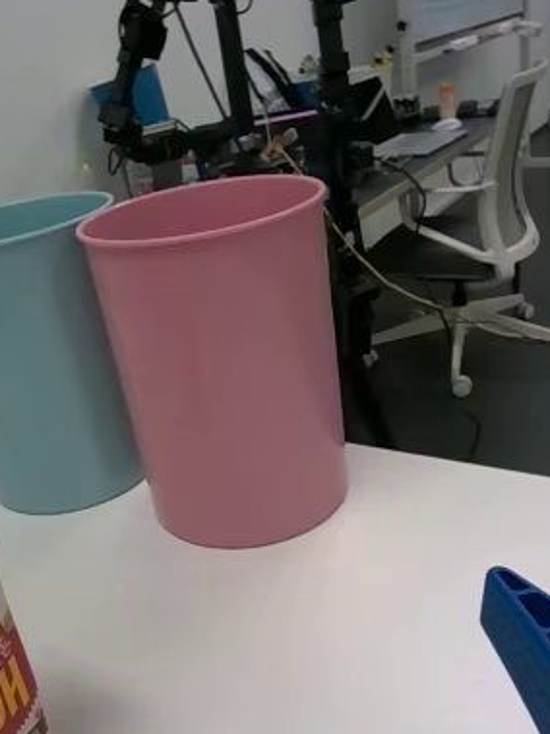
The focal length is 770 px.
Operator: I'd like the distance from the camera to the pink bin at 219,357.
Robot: 459 mm
